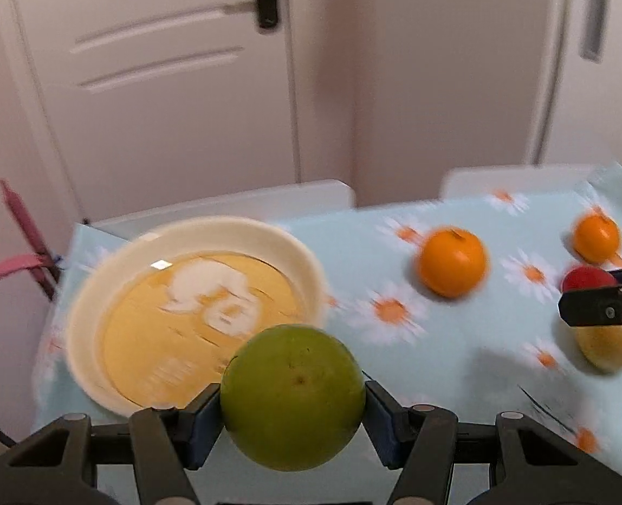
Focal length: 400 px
Q1. Let me know the depth of point (68, 209). Tell me briefly.
A1. About 120.2cm.

Q2. Can you measure point (49, 419) to point (68, 209)? Tell me briefly.
A2. About 121.4cm, straight-line.

Q3. what is distance of point (89, 341) to the camera
Tell me briefly.
A3. Close to 27.1cm.

